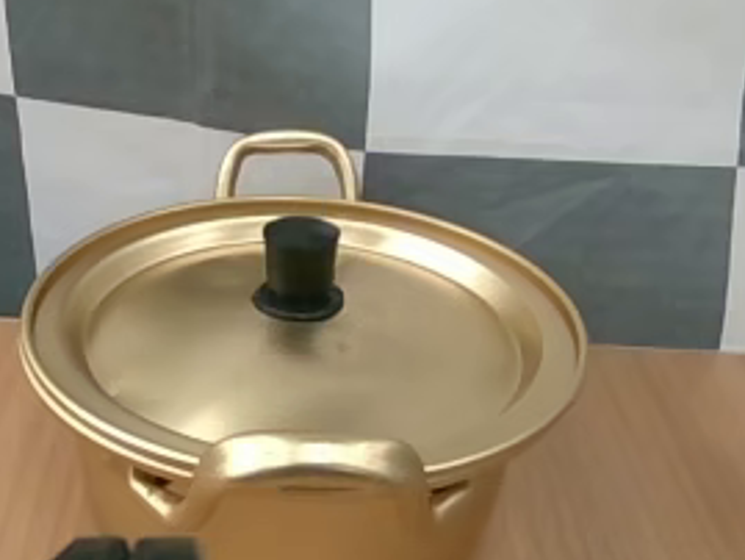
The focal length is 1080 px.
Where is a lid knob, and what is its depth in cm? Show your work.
Location: (297, 289)
Opposite edges: (297, 217), (297, 320)
Size in the image = 320 − 217 = 103 px
Physical size ≈ 3.1 cm
Distance = focal length × physical size ÷ size in the image = 1080 × 3.1 ÷ 103 = 32.5 cm
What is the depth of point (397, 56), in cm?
43.2
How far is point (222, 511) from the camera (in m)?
0.28
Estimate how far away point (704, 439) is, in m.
0.40
